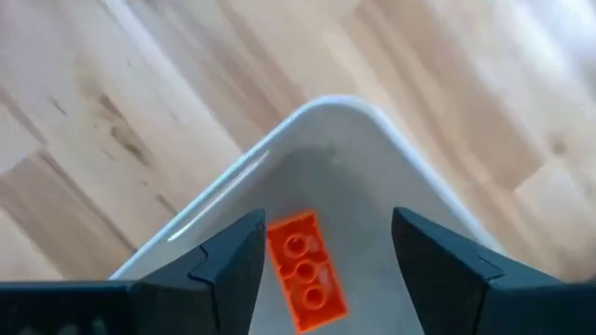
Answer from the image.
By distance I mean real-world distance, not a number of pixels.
The spot at pixel (454, 33) lies at a distance from the spot at pixel (404, 85) of about five centimetres.
From the viewpoint, the spot at pixel (299, 267) is farther than the spot at pixel (429, 317) by approximately ten centimetres.
From the spot at pixel (320, 173) to the spot at pixel (299, 267) it is six centimetres.
The camera is separated from the spot at pixel (320, 173) by twenty centimetres.
From the lens, the spot at pixel (376, 203) is about twenty centimetres away.
